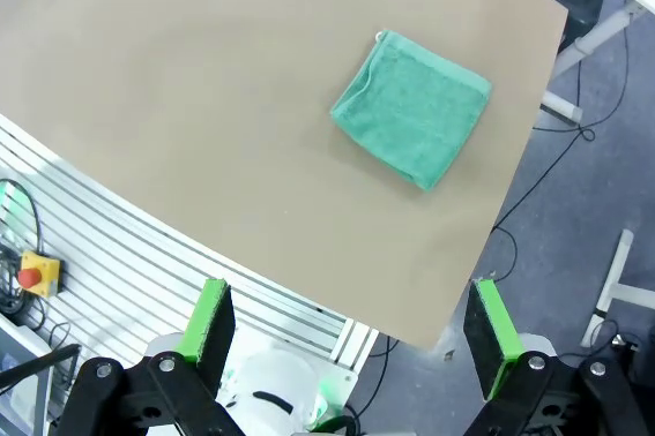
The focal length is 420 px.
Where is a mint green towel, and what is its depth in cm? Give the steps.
Location: (411, 107)
Opposite edges: (358, 73), (465, 141)
Size in pixels = √((465 - 358)² + (141 - 73)²) = 127 px
Real size ≈ 17.2 cm
Distance from the camera = focal length · real size / size in pixels = 420 · 17.2 / 127 = 56.9 cm
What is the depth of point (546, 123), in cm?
151.4
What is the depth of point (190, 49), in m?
0.591
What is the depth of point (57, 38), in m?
0.591
